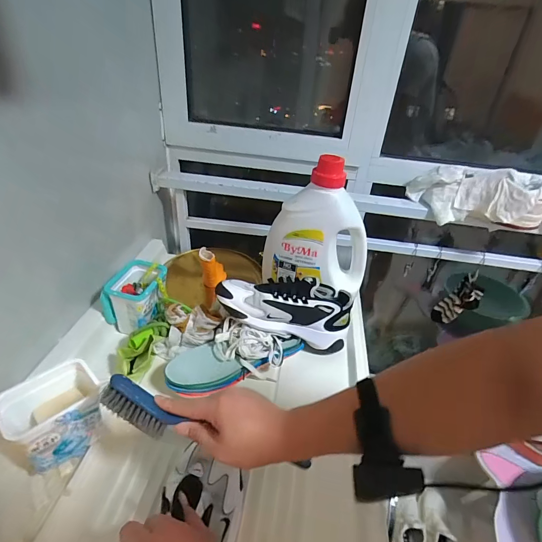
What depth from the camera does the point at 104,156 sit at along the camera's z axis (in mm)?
932

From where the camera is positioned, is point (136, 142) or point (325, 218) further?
point (136, 142)

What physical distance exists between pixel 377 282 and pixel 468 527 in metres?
1.152

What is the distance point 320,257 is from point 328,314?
0.123 m

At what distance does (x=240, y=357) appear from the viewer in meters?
0.652

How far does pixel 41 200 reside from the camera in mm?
908

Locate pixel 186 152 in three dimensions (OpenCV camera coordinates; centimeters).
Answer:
(-25.0, -35.1, 100.1)

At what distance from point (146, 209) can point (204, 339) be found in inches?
20.83

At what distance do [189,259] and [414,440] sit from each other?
2.615 feet

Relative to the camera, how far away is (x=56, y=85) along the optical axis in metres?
0.796

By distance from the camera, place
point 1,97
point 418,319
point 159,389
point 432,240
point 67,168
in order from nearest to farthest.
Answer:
point 159,389 → point 1,97 → point 67,168 → point 432,240 → point 418,319

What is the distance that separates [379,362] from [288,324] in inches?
35.45

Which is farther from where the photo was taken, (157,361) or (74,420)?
(157,361)

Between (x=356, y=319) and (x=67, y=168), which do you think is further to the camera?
(x=67, y=168)

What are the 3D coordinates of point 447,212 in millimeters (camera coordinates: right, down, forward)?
(442, -147, 848)

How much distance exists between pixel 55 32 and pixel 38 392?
753 millimetres

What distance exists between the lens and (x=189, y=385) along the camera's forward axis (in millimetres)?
597

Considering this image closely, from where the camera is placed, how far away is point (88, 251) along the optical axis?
100.5cm

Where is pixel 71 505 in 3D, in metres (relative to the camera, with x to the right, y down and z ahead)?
(-0.284, 0.333, 0.481)

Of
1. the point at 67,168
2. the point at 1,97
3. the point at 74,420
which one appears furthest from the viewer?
the point at 67,168

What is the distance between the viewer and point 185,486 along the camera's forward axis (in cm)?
45.8

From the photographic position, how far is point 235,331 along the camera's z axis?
2.252 ft

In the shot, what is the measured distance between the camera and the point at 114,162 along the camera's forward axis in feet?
3.092
